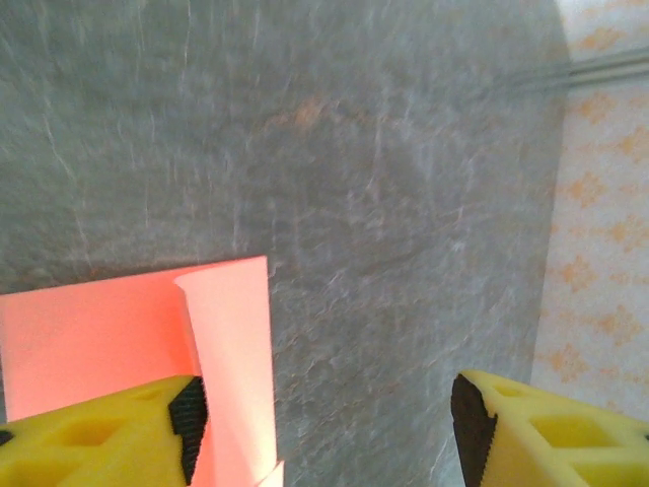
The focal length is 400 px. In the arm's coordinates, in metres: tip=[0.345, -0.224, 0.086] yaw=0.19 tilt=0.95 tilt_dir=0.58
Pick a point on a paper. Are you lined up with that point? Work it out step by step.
Paper: pixel (113, 324)
Spot straight below the gripper: (163, 329)
Error right in the picture ≈ -0.016 m
Error up in the picture ≈ 0.006 m
Picture right, in the arm's axes = (cos(yaw), sin(yaw)) = (cos(0.19), sin(0.19)) = (0.982, 0.189)
Picture up, in the arm's axes = (-sin(yaw), cos(yaw)) = (-0.189, 0.982)
Move = error right * picture right + error up * picture up = -0.016 * (0.982, 0.189) + 0.006 * (-0.189, 0.982) = (-0.017, 0.003) m
Goal = tip + move = (0.345, -0.224) + (-0.017, 0.003) = (0.328, -0.221) m
Length of the move = sqrt((-0.017)^2 + 0.003^2) = 0.017 m
Lined up (within 0.02 m)? 0.017 < 0.02, so yes
